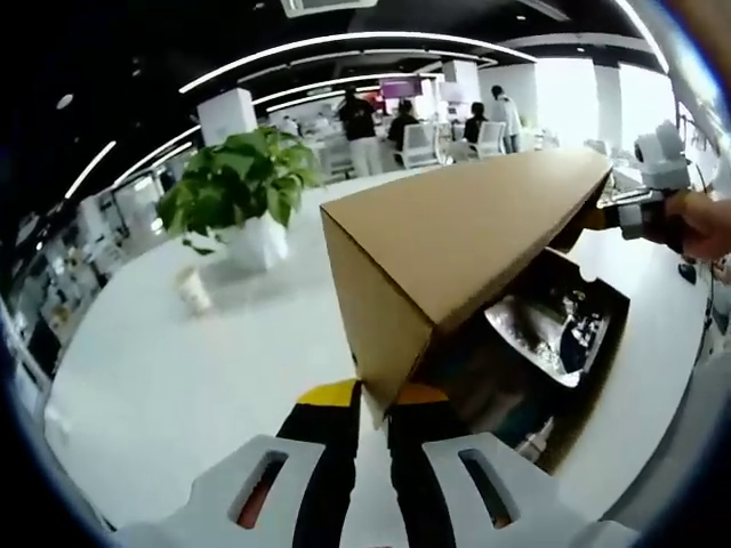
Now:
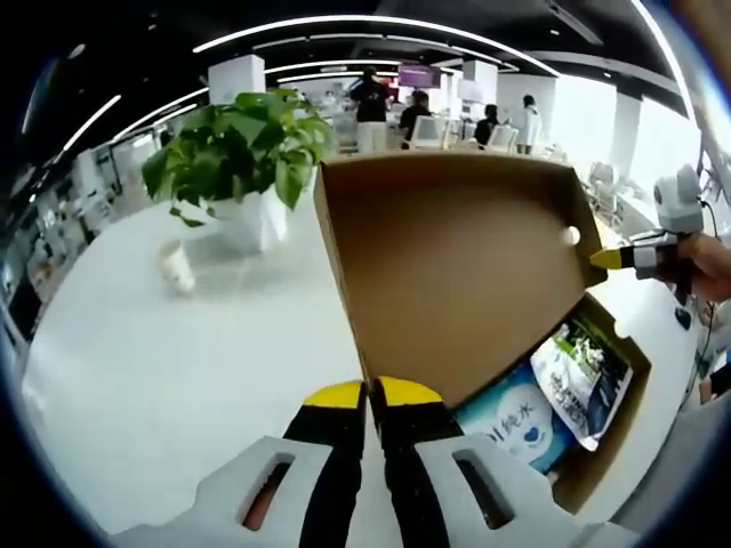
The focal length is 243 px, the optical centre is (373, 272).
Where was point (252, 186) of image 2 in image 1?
[251, 212]
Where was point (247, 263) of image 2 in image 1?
[255, 280]
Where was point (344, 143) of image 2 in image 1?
[337, 163]
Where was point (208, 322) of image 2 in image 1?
[224, 332]
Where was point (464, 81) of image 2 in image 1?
[445, 83]
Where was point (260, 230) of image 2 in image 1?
[263, 250]
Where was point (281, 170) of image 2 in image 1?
[272, 196]
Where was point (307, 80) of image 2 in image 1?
[296, 105]
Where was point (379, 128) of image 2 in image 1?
[370, 143]
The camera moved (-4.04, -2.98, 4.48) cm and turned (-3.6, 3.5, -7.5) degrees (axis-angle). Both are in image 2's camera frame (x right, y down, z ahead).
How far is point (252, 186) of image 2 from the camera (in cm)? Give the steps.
In image 1: (251, 212)
Lens distortion: too large to triangulate
Depth by eye ~ 33.2 cm
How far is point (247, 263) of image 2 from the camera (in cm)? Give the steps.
In image 1: (255, 280)
Lens distortion: too large to triangulate
Depth by eye ~ 41.0 cm
